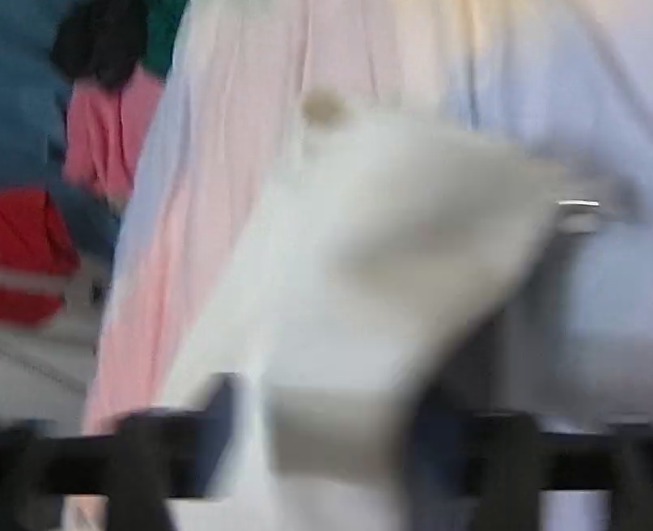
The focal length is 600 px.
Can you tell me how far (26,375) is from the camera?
174.5cm

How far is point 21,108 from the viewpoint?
4.667 ft

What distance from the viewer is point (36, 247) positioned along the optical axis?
4.260ft

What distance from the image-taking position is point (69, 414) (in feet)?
6.010

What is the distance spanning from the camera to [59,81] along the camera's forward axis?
1.450 meters

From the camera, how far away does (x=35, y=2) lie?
4.522 feet

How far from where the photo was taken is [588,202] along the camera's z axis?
0.151 metres

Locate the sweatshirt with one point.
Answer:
(393, 245)

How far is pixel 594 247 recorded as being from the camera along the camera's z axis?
15.3 centimetres

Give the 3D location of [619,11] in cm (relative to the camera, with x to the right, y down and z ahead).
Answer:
(8.9, -7.7, 15.6)
